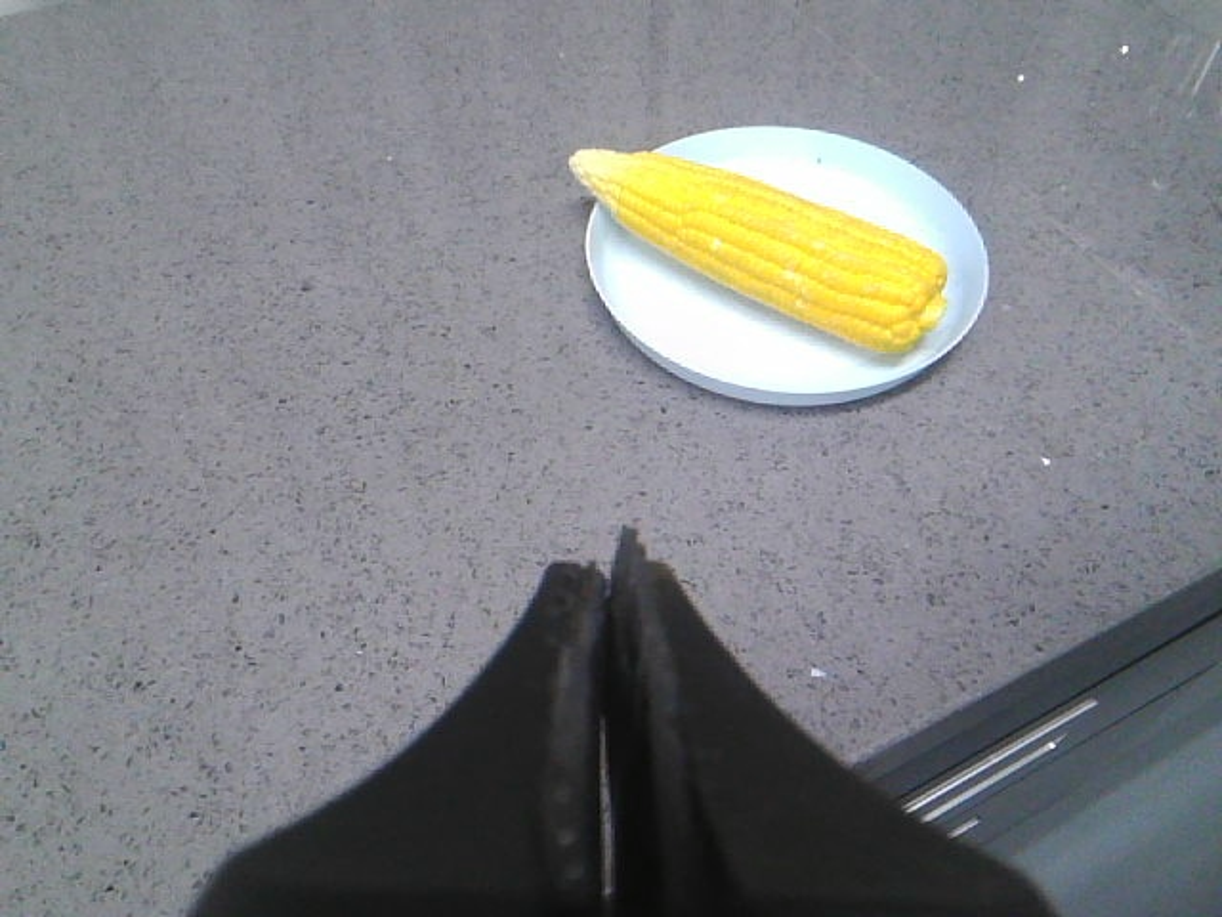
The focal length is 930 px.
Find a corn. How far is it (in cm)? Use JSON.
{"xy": [837, 272], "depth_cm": 38.6}
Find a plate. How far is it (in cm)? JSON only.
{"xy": [722, 342], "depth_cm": 41.4}
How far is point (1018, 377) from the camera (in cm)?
40.7
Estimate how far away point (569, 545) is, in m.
0.35
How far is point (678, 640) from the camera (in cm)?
9.7
